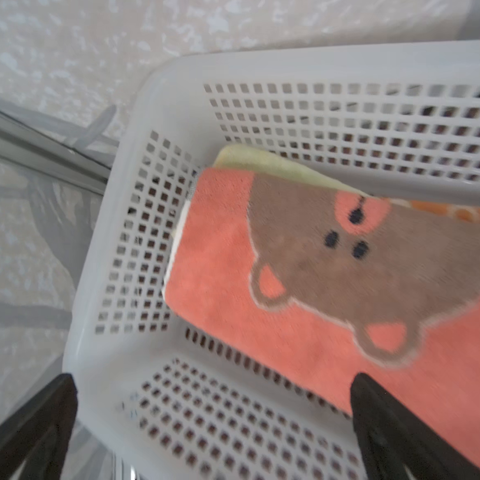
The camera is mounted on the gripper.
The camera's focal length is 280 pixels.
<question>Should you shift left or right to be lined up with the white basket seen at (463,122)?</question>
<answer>For the white basket, it's right.</answer>
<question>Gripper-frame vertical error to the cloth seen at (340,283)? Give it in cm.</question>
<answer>In the tool frame, the vertical correction needed to align with the cloth seen at (340,283) is 3.0 cm down.</answer>
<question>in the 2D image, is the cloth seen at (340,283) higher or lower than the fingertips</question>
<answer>In the 2D image, the cloth seen at (340,283) appears higher than the fingertips.</answer>
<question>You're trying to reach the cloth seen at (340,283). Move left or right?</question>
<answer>Looks like right.</answer>
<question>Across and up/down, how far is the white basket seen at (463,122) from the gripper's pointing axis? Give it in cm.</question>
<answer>Go 14.8 cm to the right and 6.9 cm up.</answer>
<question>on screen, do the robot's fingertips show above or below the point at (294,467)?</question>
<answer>In the camera image, the robot's fingertips are above the point at (294,467).</answer>
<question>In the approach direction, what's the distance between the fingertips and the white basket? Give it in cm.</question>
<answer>10.9 cm from the fingertips.</answer>
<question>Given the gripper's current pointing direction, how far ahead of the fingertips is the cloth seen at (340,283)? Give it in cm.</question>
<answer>That'd be 9.7 cm.</answer>
